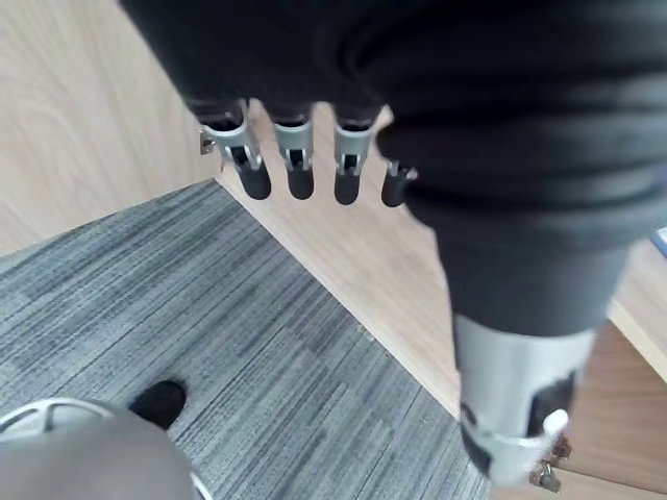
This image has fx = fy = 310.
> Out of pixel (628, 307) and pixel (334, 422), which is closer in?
Closer: pixel (628, 307)
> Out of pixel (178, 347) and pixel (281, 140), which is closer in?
Closer: pixel (281, 140)
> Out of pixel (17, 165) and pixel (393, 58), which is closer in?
Closer: pixel (393, 58)
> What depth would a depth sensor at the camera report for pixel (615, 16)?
The camera is 3.2 cm from pixel (615, 16).
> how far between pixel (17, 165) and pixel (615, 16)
~46.3 cm
